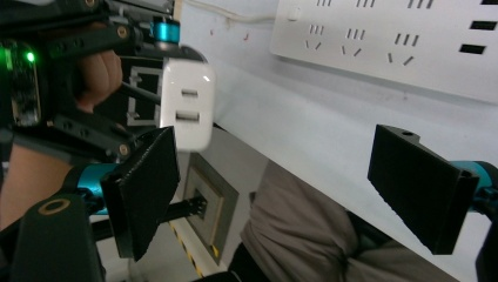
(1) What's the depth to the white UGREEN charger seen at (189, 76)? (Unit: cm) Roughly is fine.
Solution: 14 cm
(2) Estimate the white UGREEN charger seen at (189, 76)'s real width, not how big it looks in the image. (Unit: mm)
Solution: 28 mm
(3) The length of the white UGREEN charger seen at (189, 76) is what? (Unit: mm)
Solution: 54 mm
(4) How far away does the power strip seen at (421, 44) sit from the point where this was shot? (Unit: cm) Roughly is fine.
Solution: 18 cm
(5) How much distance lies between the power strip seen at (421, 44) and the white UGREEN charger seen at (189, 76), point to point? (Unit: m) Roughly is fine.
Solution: 0.16 m
